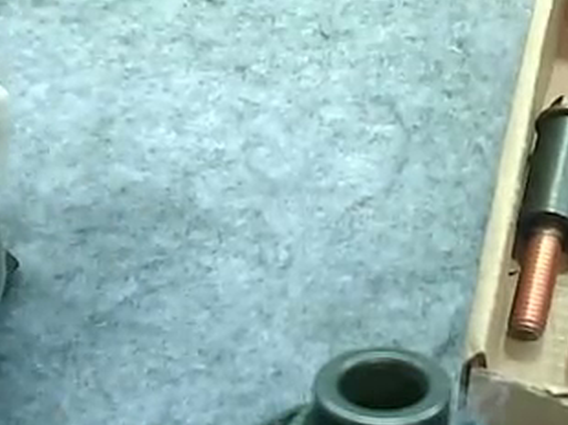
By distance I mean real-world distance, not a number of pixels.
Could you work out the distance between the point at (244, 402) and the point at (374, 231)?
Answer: 2.4 inches
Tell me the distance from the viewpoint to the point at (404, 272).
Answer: 9.0 inches
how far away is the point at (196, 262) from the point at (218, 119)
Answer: 2.1 inches
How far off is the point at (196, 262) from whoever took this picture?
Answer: 9.4 inches
